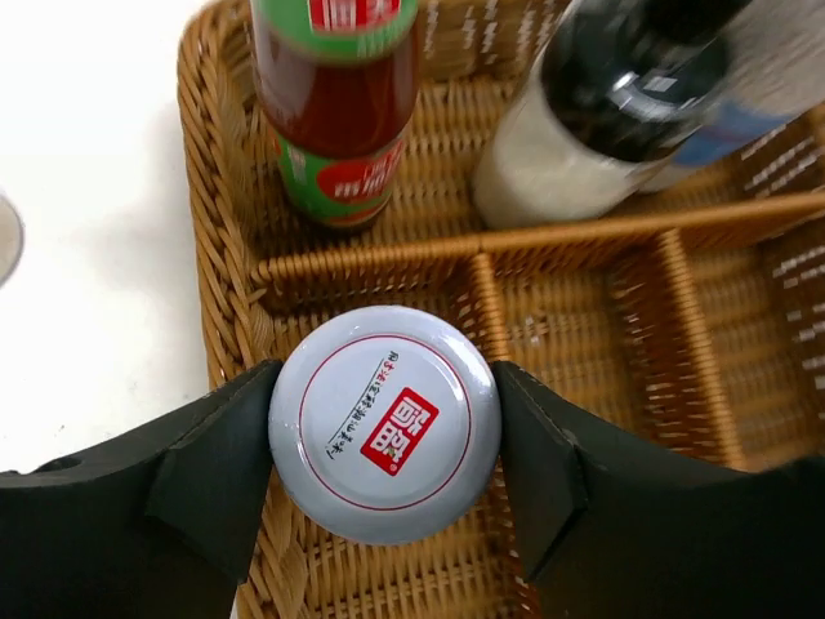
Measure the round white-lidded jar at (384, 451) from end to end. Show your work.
True size ~ 6.0 cm
Edges: (384, 306), (384, 543)
Apparent size = 543 - 306 = 237 px
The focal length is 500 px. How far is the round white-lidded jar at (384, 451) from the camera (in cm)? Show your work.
Depth = focal length * true size / apparent size = 500 * 6.0 / 237 = 12.7 cm
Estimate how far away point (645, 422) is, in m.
0.243
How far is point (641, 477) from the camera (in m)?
0.062
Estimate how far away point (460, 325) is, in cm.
23.4
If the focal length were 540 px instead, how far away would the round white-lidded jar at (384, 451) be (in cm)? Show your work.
Depth = focal length * true size / apparent size = 540 * 6.0 / 237 = 13.7 cm
